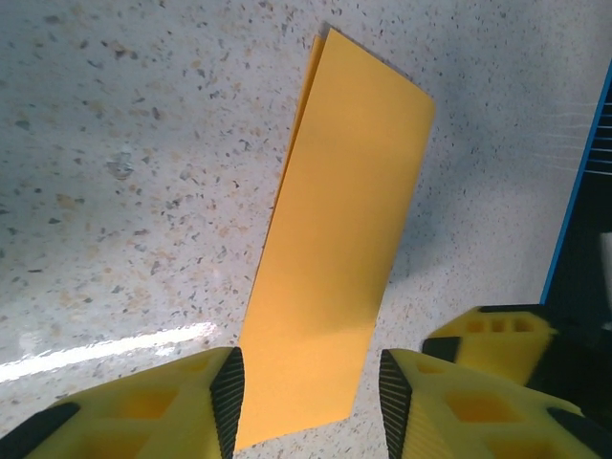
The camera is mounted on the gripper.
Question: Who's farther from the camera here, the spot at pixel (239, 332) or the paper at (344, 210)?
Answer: The paper at (344, 210)

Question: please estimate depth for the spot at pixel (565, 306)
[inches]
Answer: 24.9 inches

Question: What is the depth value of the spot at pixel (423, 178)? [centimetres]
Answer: 24.3 centimetres

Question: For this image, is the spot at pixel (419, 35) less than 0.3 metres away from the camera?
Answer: Yes

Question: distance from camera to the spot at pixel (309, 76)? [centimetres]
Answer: 15.7 centimetres

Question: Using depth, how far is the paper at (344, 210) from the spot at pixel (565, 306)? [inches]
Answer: 24.7 inches

